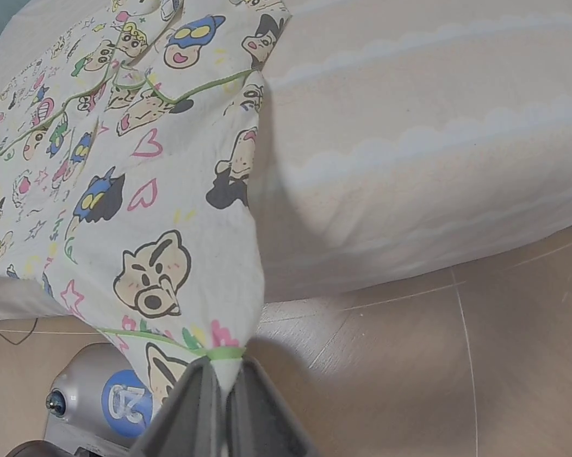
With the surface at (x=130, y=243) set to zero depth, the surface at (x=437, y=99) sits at 4.1 centimeters.
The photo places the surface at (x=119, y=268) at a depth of 11.7 centimeters.
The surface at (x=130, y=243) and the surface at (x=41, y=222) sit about 13.0 centimeters from each other.
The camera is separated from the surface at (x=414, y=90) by 16.7 centimeters.
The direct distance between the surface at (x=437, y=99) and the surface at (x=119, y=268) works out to 20.5 centimeters.
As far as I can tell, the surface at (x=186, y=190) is 12.8 centimeters from the camera.
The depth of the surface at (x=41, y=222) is 17.2 centimeters.
